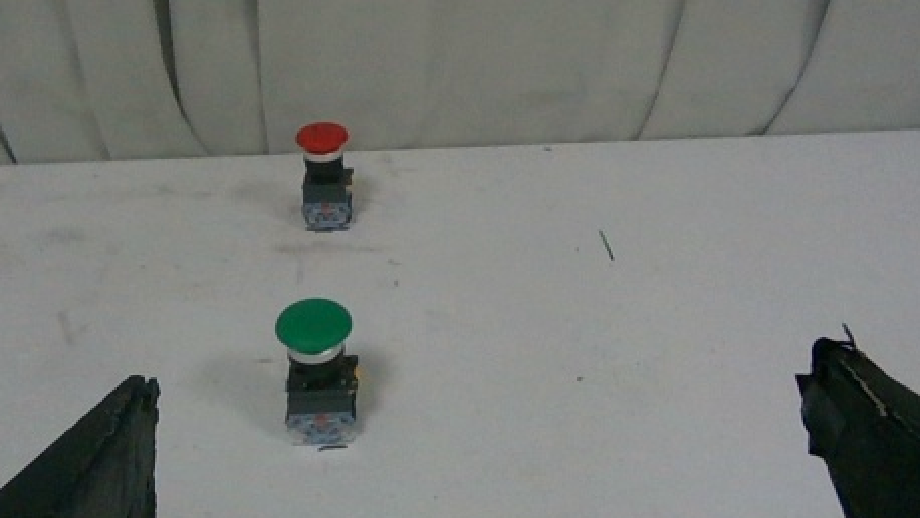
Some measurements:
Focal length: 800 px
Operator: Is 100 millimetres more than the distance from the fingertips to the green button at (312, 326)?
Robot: No.
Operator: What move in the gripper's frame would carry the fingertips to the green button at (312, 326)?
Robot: Left 46 millimetres, down 186 millimetres, forward 240 millimetres.
